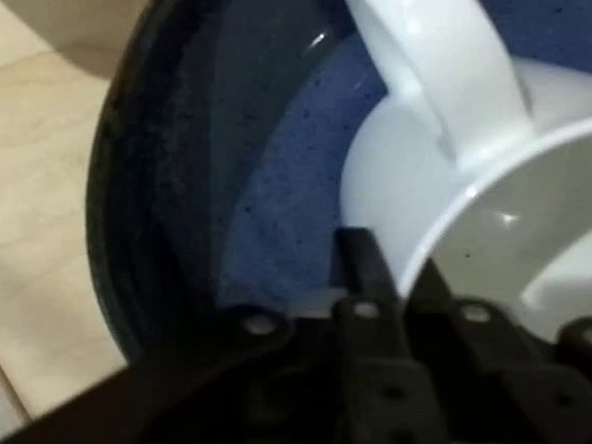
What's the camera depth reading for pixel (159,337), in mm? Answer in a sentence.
I'd say 203 mm.

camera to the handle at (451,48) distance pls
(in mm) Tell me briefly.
Approximately 142 mm.

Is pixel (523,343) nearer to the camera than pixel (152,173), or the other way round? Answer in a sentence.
That would be pixel (523,343).

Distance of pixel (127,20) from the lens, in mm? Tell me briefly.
Around 231 mm.

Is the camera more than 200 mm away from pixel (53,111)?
yep

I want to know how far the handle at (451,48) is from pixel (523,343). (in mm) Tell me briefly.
Roughly 55 mm in a straight line.

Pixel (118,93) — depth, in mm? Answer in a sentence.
It's about 164 mm away.

